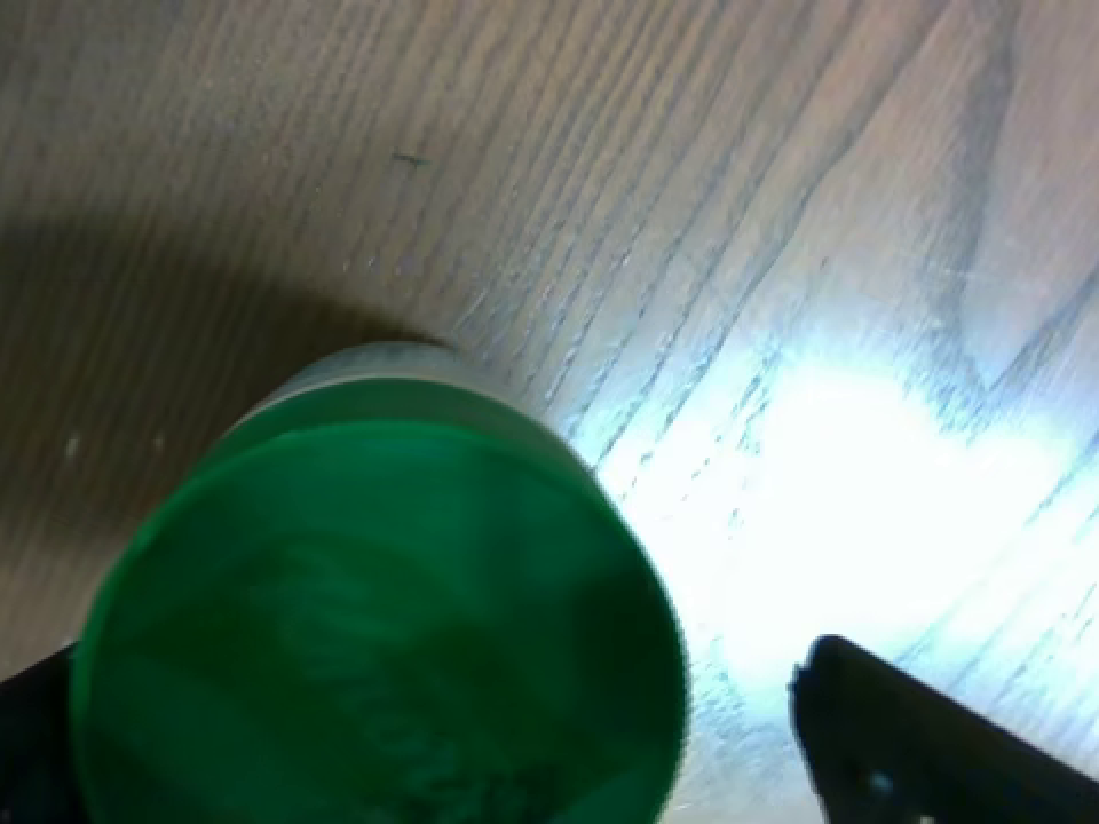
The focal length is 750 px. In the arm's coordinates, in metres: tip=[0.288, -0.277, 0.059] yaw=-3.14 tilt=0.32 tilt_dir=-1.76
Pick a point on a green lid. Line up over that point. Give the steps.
Green lid: pixel (378, 651)
Spot straight below the gripper: (450, 675)
Offset right in the image: about -0.009 m
Offset up in the image: about 0.011 m
Image right, in the arm's axes = (cos(yaw), sin(yaw)) = (cos(-3.14), sin(-3.14)) = (-1.000, -0.002)
Image up, in the arm's axes = (-sin(yaw), cos(yaw)) = (0.002, -1.000)
Move = offset right * image right + offset up * image up = -0.009 * (-1.000, -0.002) + 0.011 * (0.002, -1.000) = (0.009, -0.011) m
New position = tip + move = (0.288, -0.277) + (0.009, -0.011) = (0.297, -0.288) m
Length of the move = sqrt(0.009^2 + (-0.011)^2) = 0.014 m
Lined up before the move (within 0.02 m)? 0.014 < 0.02, so yes
